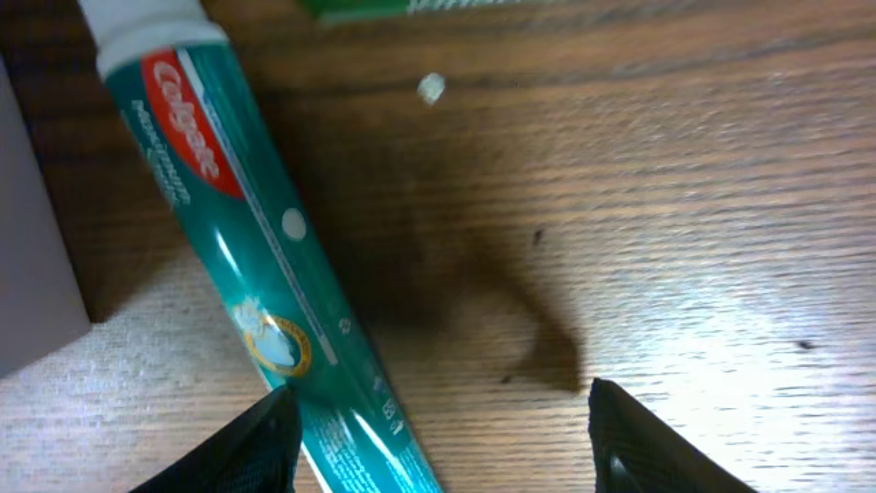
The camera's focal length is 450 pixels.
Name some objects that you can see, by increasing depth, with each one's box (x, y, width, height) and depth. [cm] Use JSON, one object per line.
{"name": "green toothpaste tube", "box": [79, 0, 362, 493], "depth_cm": 7.4}
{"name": "white box", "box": [0, 59, 90, 318], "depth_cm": 9.9}

